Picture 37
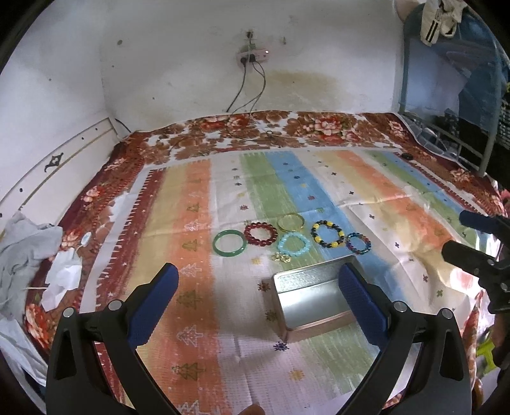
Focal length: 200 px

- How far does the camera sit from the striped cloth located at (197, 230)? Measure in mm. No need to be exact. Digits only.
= 447
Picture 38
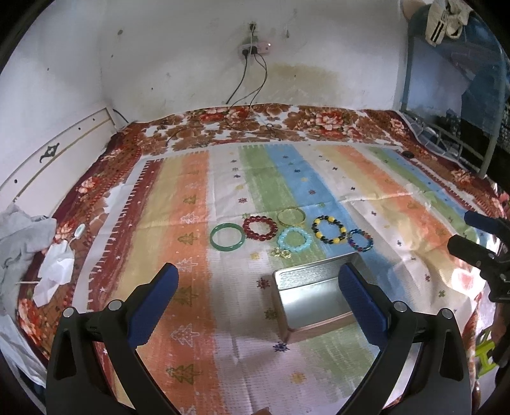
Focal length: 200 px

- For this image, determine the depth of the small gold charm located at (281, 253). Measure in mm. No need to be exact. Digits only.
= 371
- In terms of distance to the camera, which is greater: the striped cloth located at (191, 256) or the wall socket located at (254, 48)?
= wall socket
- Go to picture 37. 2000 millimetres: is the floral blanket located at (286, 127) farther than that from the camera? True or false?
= False
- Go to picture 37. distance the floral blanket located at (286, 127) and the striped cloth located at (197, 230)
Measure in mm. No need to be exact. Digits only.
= 824
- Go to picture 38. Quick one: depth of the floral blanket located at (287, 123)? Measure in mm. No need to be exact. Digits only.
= 986
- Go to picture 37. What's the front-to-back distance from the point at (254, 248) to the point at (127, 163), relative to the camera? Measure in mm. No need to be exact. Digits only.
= 372
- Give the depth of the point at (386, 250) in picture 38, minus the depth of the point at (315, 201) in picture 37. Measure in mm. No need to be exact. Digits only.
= -179
